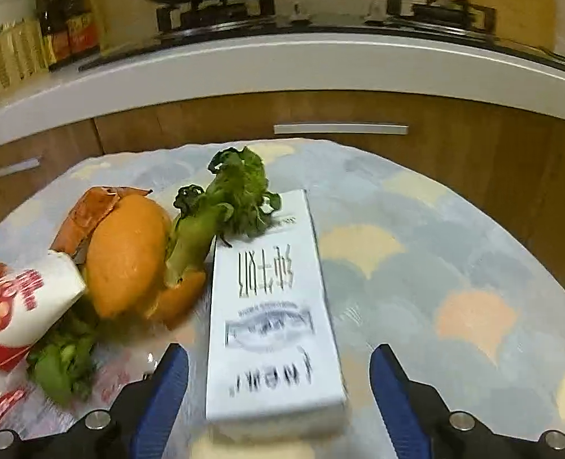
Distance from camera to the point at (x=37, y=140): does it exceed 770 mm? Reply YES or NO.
NO.
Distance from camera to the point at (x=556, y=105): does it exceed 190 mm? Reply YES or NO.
YES.
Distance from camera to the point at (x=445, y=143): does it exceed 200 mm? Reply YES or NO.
YES.
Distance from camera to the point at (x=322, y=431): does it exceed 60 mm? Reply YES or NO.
YES.
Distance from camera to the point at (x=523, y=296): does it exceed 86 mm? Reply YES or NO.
YES.
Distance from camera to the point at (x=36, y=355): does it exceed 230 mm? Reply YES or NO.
NO.
